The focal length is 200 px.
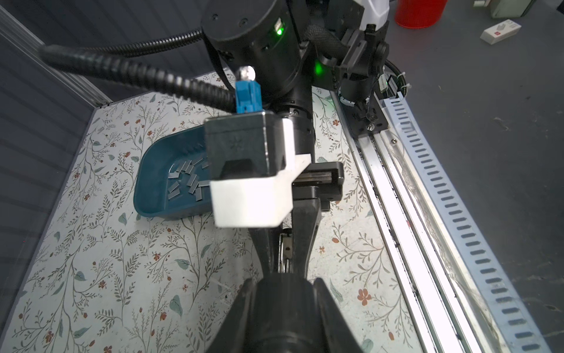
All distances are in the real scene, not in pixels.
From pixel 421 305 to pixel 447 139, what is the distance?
265mm

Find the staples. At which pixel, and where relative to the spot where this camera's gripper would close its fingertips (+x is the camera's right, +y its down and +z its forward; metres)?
[193,181], offset (-0.189, -0.042, 0.328)

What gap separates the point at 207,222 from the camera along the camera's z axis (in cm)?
38.3

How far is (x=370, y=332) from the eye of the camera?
0.263m

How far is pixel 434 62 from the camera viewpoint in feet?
1.429

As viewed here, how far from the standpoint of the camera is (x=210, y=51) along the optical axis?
15.2cm

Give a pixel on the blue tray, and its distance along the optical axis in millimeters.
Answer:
(149, 196), 388 millimeters

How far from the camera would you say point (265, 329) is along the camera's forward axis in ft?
0.199

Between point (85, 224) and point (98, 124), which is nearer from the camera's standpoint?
point (85, 224)

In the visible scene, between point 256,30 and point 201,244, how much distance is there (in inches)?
13.58

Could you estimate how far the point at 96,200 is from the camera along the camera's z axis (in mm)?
469

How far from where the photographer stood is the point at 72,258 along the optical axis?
412 mm

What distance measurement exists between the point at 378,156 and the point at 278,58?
30.3 centimetres

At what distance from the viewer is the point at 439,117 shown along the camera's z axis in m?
0.376

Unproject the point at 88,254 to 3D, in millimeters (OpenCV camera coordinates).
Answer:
(-400, 150, 408)

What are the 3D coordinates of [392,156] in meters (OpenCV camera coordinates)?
(0.200, -0.035, 0.361)

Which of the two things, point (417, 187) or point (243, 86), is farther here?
point (417, 187)

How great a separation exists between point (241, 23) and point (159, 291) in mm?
401

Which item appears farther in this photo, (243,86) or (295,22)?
(295,22)
